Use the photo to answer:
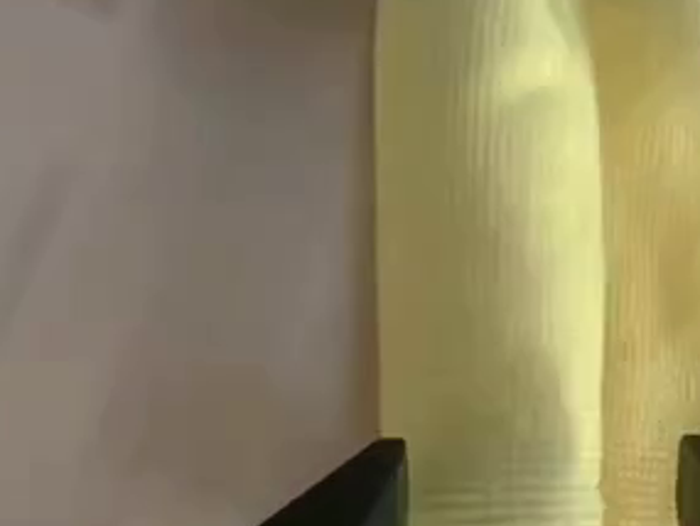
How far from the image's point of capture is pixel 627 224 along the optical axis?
14.0cm

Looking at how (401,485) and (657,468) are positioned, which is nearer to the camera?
(401,485)

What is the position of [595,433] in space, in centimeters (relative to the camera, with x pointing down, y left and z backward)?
(2.5, -3.6, -11.3)

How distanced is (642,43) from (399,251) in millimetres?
68

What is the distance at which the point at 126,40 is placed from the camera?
0.145m

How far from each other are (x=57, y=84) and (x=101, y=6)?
0.016m

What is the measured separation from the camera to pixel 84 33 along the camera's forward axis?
14.4cm

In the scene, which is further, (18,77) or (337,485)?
(18,77)

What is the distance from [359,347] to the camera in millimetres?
141

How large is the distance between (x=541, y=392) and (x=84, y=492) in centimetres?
7.3

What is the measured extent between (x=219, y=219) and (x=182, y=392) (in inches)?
1.17

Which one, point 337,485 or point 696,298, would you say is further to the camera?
point 696,298

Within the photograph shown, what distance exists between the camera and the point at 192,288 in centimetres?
13.8

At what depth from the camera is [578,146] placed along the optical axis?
0.397 ft

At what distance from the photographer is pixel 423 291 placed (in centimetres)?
11.5

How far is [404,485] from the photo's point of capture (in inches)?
3.70

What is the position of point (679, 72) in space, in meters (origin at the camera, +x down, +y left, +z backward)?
(-0.036, -0.062, -0.146)

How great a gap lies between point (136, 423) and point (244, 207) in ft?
0.132

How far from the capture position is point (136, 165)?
14.1 centimetres

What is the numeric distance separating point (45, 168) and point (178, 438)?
4.9 centimetres

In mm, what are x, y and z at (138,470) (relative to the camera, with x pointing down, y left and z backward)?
(33, 33, -131)
